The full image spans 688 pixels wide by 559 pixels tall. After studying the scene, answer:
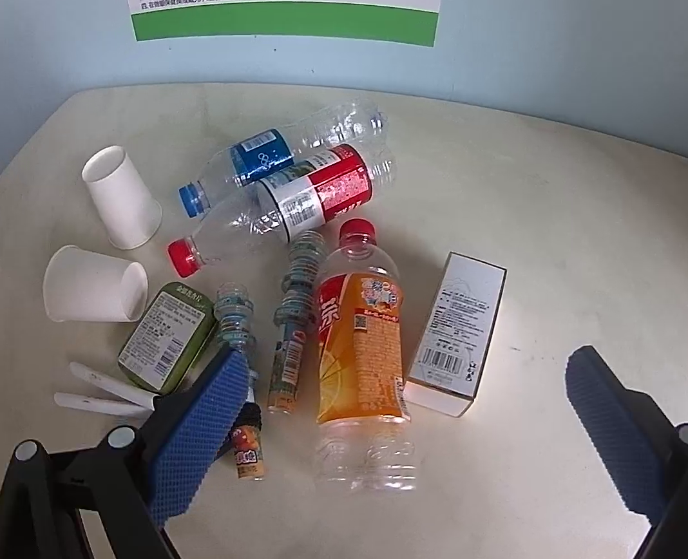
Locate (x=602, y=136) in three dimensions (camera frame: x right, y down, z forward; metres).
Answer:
(0.423, -0.235, 0.522)

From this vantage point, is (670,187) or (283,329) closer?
(283,329)

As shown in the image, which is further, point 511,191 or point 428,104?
point 428,104

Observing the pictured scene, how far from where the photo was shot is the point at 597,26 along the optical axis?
35.4 centimetres

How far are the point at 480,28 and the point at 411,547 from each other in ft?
1.871

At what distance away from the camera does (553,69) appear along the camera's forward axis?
43.0 centimetres

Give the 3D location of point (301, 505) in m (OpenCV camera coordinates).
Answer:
(-0.040, 0.177, 0.274)

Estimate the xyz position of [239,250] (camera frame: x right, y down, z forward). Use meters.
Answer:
(-0.103, -0.027, 0.381)

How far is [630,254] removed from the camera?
0.390 m

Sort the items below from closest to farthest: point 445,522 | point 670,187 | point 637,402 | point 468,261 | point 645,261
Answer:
point 637,402, point 445,522, point 468,261, point 645,261, point 670,187

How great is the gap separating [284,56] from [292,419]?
19.45 inches

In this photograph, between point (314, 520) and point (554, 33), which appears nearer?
point (314, 520)

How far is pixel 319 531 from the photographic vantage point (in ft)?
0.857

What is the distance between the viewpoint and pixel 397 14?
0.431 metres

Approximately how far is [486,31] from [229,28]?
375 mm

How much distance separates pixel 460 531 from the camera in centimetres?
25.3

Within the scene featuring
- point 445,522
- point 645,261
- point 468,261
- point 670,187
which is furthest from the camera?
point 670,187

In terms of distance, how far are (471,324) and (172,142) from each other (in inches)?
19.21

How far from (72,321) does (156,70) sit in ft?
1.520

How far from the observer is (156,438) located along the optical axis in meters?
0.080

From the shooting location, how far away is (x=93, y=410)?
313 millimetres

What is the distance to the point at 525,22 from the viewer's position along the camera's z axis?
15.24 inches

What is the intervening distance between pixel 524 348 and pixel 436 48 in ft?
1.316
